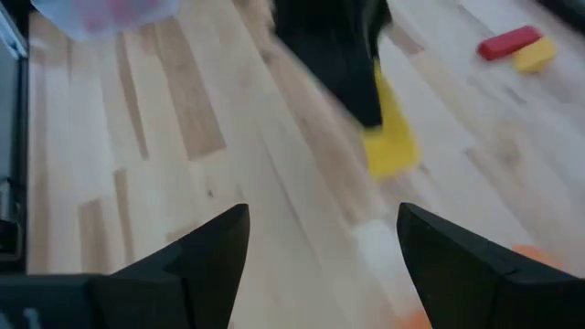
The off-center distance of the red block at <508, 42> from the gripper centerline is 0.263 m to the right.
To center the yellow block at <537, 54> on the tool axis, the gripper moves 0.286 m to the right and 0.058 m up.
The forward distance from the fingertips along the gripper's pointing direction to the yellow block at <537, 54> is 0.294 m.
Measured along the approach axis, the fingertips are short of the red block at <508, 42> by 0.316 m.
